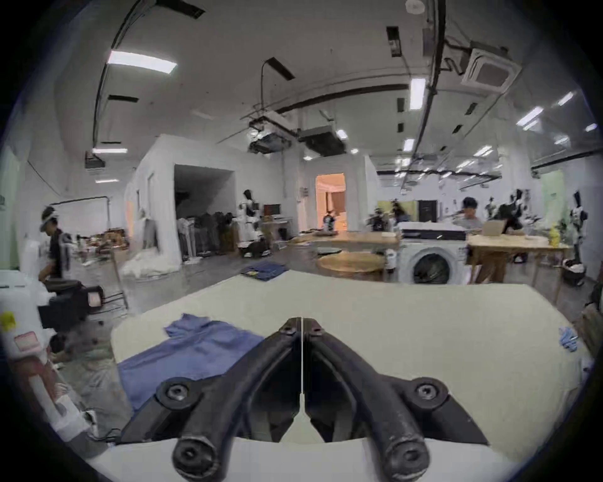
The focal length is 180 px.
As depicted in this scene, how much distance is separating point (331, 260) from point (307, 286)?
1.06 metres

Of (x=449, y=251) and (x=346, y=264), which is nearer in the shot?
(x=449, y=251)

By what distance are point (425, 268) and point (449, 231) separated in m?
0.36

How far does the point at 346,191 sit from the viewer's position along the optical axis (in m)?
6.09

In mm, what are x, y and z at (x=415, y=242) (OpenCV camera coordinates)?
(890, 12, 1218)

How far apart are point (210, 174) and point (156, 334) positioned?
5.16 meters

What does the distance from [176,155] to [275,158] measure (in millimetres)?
3803

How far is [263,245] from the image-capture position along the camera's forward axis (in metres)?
3.89

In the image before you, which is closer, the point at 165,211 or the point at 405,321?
the point at 405,321

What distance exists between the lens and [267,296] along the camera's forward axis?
2.815 feet

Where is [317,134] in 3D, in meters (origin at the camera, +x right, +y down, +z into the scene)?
(0.471, -3.160, 4.694)

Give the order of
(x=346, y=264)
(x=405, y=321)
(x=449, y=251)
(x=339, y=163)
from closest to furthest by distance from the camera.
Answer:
(x=405, y=321)
(x=449, y=251)
(x=346, y=264)
(x=339, y=163)

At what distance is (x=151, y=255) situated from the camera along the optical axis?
2.79 meters

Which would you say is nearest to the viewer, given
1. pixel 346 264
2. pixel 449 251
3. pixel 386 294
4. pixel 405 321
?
pixel 405 321

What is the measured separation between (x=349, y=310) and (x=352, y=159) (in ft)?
20.37

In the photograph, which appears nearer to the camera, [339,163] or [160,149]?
[160,149]

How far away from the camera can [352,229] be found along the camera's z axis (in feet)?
20.44

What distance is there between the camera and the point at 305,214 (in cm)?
673.4

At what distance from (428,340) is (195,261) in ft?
14.36

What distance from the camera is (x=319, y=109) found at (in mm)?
5643

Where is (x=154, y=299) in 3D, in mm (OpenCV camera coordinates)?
(-2093, 837, 1893)

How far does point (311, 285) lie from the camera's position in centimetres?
100.4

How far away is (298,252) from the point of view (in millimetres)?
4435
